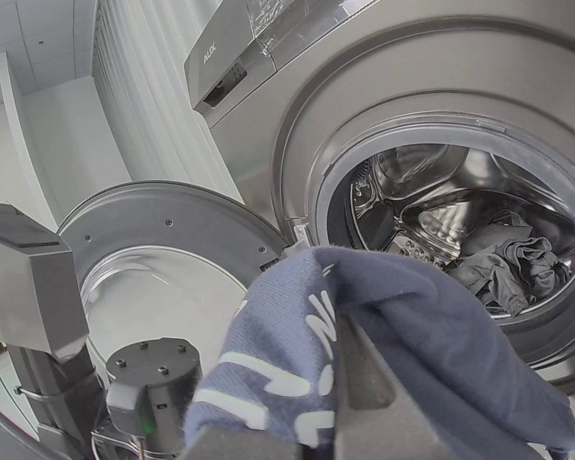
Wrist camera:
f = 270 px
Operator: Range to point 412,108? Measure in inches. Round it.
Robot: 7 inches.
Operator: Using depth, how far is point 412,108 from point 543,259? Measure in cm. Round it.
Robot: 34 centimeters.
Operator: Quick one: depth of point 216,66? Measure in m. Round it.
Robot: 0.29 meters.
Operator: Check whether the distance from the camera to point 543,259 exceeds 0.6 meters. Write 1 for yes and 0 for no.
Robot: 0
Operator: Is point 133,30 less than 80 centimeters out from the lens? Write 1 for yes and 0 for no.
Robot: 0
